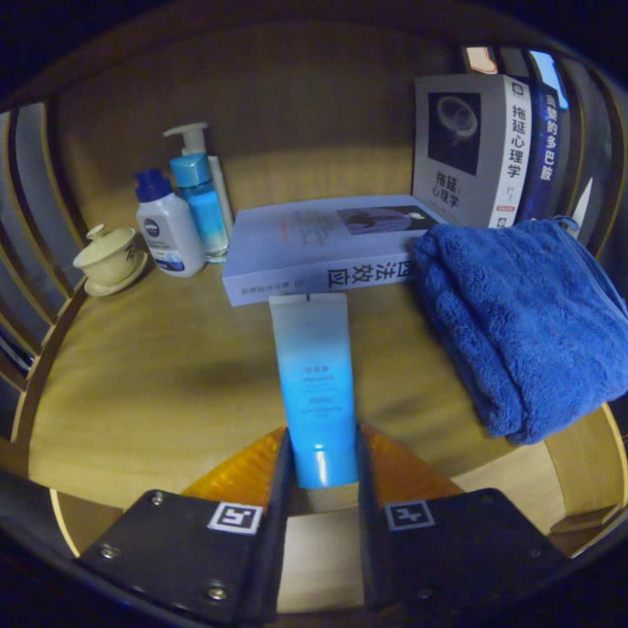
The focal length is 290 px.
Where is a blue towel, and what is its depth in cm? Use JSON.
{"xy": [542, 337], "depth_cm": 12.2}
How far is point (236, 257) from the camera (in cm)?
23.3
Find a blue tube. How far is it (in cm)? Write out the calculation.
Location: (310, 406)
Endpoints: (282, 393), (353, 387)
Span in the image = √((353 − 282)² + (393 − 387)²) = 71 px
Real span ≈ 3.2 cm
Distance from the camera = focal length × real span / span in the image = 290 × 3.2 / 71 = 13.1 cm
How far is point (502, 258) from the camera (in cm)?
16.2
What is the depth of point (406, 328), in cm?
20.9
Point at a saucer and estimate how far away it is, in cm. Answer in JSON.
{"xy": [93, 289], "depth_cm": 24.0}
